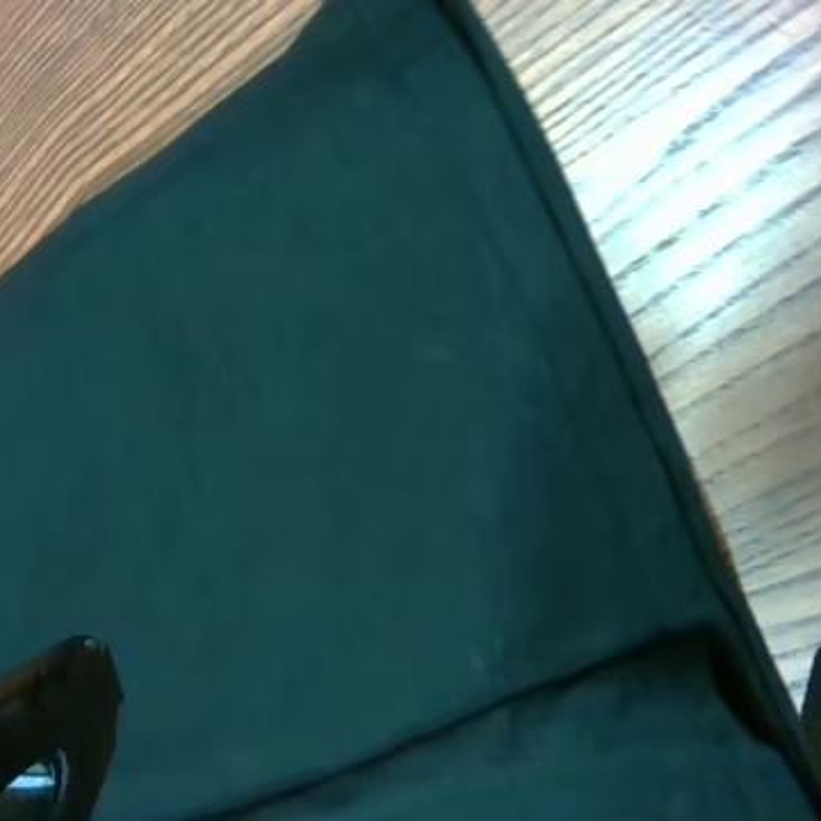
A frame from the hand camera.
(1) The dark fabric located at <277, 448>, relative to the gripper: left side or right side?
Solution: left
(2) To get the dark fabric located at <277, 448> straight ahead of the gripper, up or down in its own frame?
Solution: down
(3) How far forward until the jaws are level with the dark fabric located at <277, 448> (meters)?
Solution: 0.153
